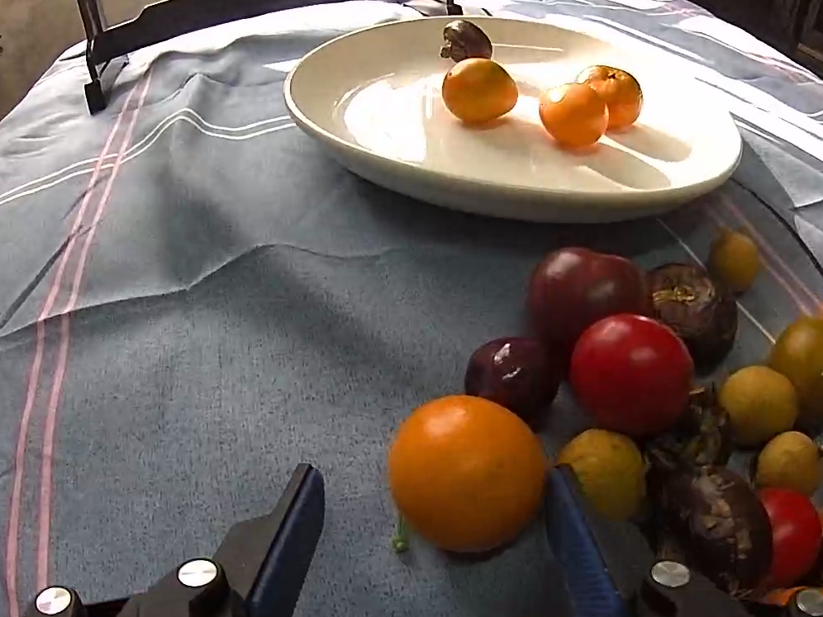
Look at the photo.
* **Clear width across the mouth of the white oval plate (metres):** 0.25
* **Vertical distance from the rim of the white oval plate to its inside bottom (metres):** 0.03
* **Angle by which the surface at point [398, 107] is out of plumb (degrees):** 85
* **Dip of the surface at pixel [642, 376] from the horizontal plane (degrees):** 38
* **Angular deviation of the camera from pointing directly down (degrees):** 43
